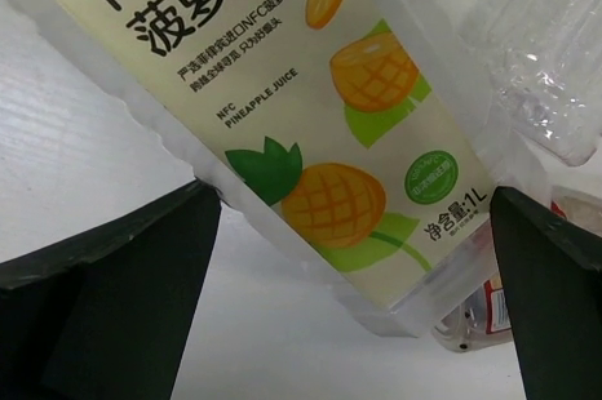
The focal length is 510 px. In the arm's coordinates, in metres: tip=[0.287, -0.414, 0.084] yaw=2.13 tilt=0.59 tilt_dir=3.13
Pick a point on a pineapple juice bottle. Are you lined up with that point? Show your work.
Pineapple juice bottle: pixel (282, 83)
Where the gripper would land: (351, 195)
Offset right in the image ≈ -0.021 m
Offset up in the image ≈ 0.040 m
Image right, in the arm's axes = (cos(yaw), sin(yaw)) = (cos(2.13), sin(2.13)) = (-0.531, 0.848)
Image up, in the arm's axes = (-sin(yaw), cos(yaw)) = (-0.848, -0.531)
Move = offset right · image right + offset up · image up = -0.021 · (-0.531, 0.848) + 0.040 · (-0.848, -0.531) = (-0.023, -0.039) m
Goal = tip + move = (0.287, -0.414) + (-0.023, -0.039) = (0.264, -0.453) m
Length of the move = √((-0.023)² + (-0.039)²) = 0.045 m
Lined up (within 0.02 m)? 0.045 ≥ 0.02, so no
